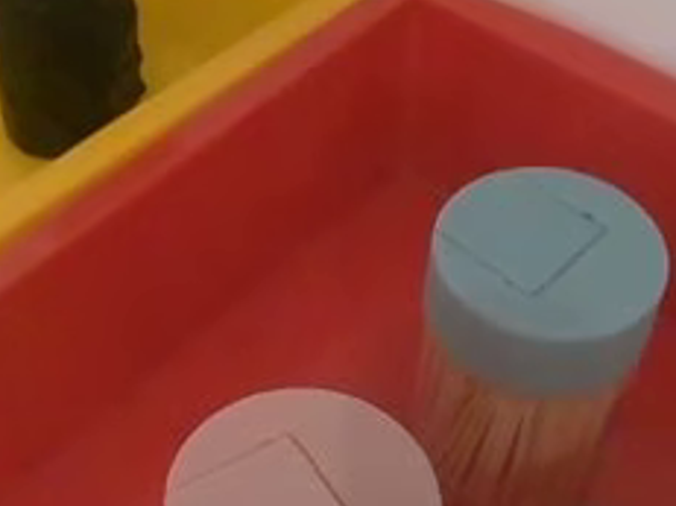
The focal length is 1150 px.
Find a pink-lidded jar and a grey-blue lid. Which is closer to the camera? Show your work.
Pink-lidded jar: at (302, 504), depth ≈ 20.5 cm
Grey-blue lid: at (548, 264), depth ≈ 24.0 cm
Compare the depths: 20.5 < 24.0
Closer: pink-lidded jar
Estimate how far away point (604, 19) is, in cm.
32.7
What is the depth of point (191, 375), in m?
0.324
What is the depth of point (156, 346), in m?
0.317
